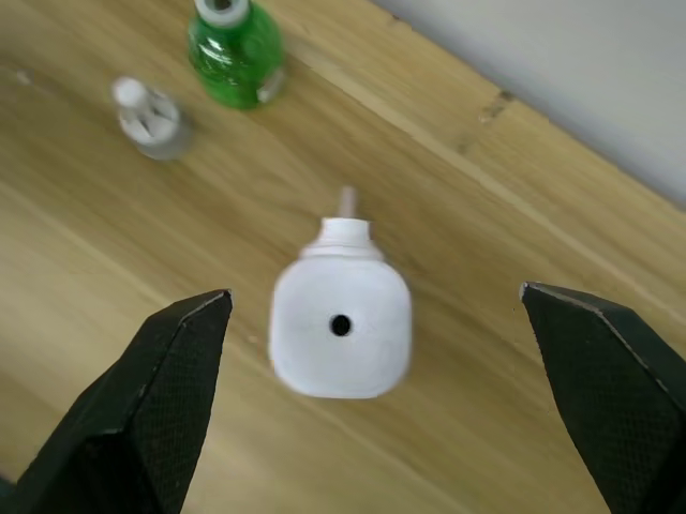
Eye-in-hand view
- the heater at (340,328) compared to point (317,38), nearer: The heater at (340,328)
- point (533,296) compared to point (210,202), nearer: Point (533,296)
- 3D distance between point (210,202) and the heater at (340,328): 11 centimetres
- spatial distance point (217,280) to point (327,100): 11 centimetres
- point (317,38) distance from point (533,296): 18 centimetres
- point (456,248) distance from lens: 22 centimetres
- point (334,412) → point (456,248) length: 10 centimetres
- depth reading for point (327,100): 22 centimetres
